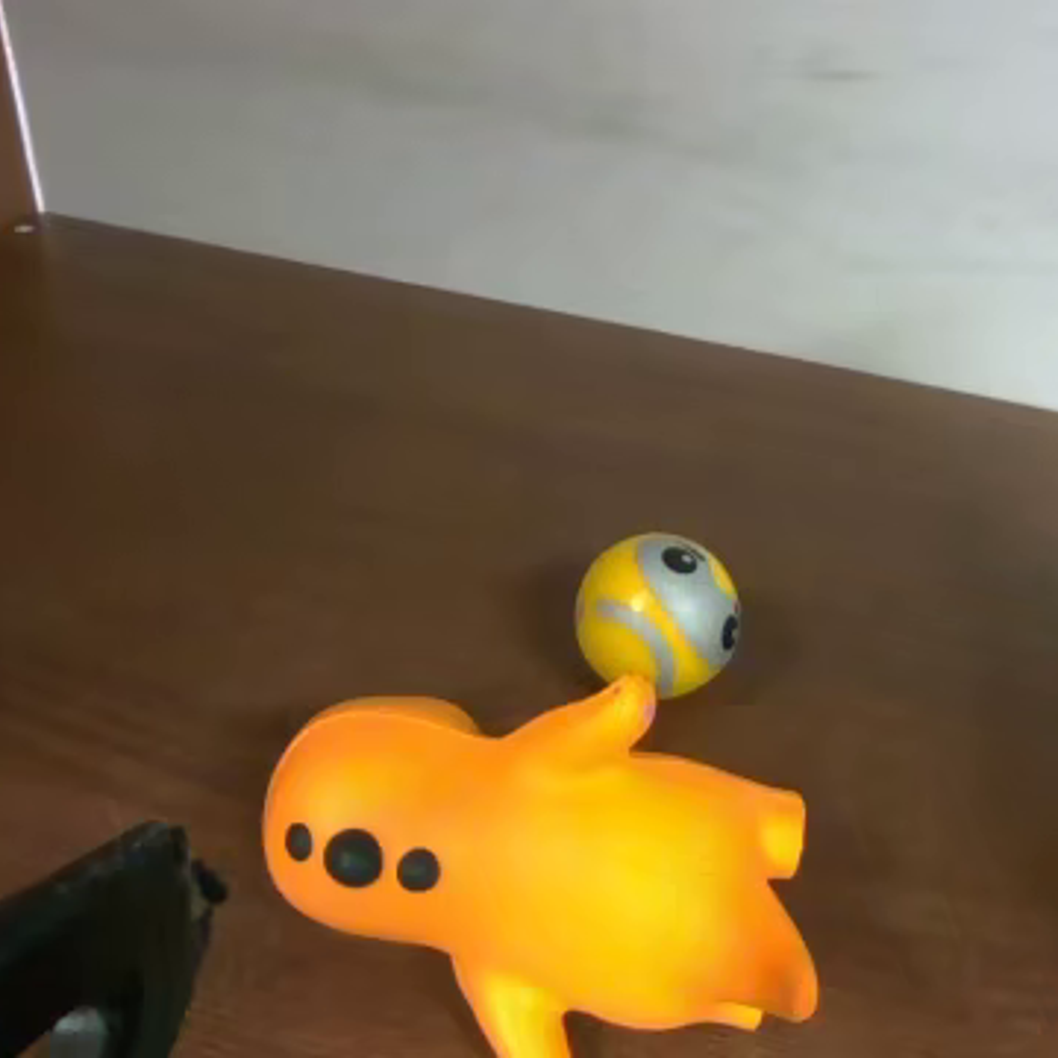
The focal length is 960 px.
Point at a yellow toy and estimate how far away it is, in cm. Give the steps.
Pixel: (565, 856)
Endpoints: (280, 891), (802, 852)
Apparent size = sqrt((802 - 280)**2 + (891 - 852)**2) = 523 px
Real size ~ 12.6 cm
Depth = focal length * real size / apparent size = 960 * 12.6 / 523 = 23.1 cm
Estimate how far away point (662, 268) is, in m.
0.604
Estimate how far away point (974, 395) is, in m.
0.610
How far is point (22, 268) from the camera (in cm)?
58.1
